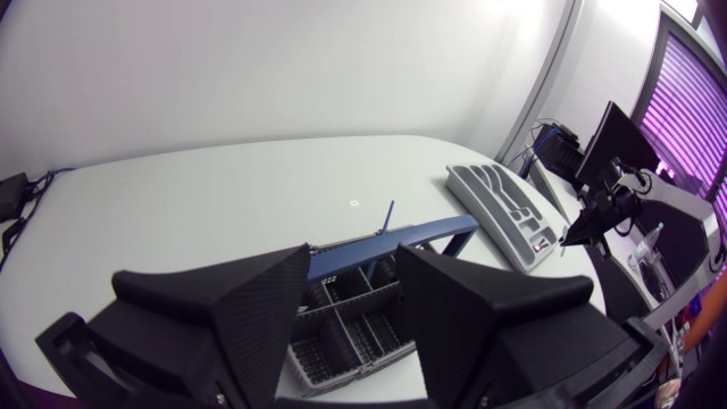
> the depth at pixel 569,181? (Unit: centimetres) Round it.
113 centimetres.
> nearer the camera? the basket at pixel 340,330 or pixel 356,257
Pixel 356,257.
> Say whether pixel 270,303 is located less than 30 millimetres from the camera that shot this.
No.
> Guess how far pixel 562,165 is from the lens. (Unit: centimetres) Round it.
110 centimetres.
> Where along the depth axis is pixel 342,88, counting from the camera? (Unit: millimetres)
675 millimetres.
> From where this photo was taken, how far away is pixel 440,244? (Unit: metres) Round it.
0.51 metres.
